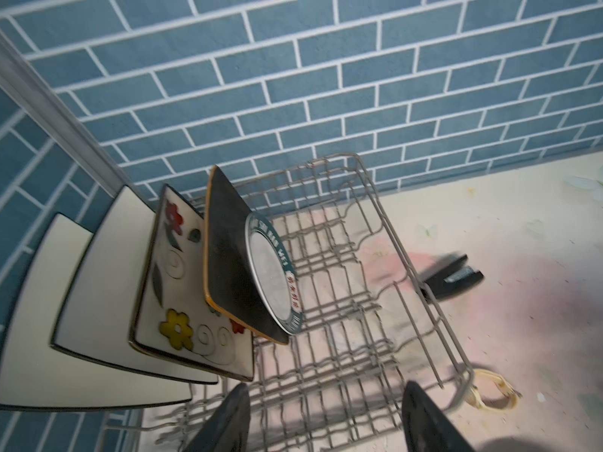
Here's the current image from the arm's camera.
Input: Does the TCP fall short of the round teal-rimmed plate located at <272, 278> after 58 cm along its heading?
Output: no
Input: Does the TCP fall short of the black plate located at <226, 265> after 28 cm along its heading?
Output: no
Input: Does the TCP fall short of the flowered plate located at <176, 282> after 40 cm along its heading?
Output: no
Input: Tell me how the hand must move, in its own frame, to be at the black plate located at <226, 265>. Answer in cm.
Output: 12.0 cm to the left, 7.4 cm down and 19.8 cm forward
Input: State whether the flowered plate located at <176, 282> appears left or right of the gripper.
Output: left
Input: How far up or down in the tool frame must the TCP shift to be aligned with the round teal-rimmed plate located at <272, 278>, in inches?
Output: 5.2 in down
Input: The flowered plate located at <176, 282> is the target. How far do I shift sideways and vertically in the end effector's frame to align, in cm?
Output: 17.7 cm to the left and 8.8 cm down
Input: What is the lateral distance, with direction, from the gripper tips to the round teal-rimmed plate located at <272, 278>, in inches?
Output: 3.2 in to the left
